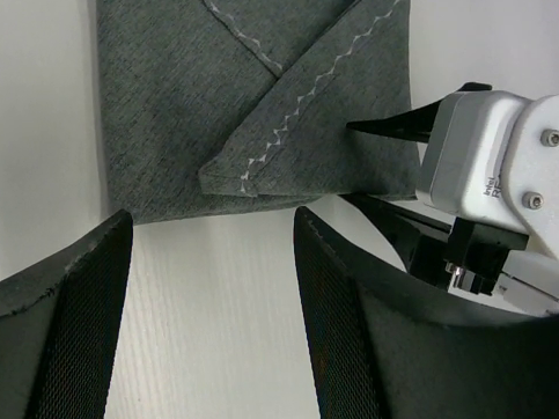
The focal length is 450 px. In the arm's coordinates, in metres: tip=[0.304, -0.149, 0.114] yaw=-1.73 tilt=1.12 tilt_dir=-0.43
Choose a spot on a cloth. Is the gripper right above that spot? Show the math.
Cloth: at (255, 0)
Going straight down, the gripper lands at: (116, 227)
Offset right in the image ~ 0.085 m
Offset up in the image ~ 0.147 m
Image right, in the arm's axes = (cos(yaw), sin(yaw)) = (cos(-1.73), sin(-1.73)) = (-0.159, -0.987)
Image up, in the arm's axes = (-sin(yaw), cos(yaw)) = (0.987, -0.159)
Move = offset right * image right + offset up * image up = 0.085 * (-0.159, -0.987) + 0.147 * (0.987, -0.159) = (0.132, -0.107) m
New position = tip + move = (0.304, -0.149) + (0.132, -0.107) = (0.436, -0.256) m
Distance to move = sqrt(0.132**2 + (-0.107)**2) = 0.170 m
Lined up (within 0.02 m)? 0.170 >= 0.02, so no
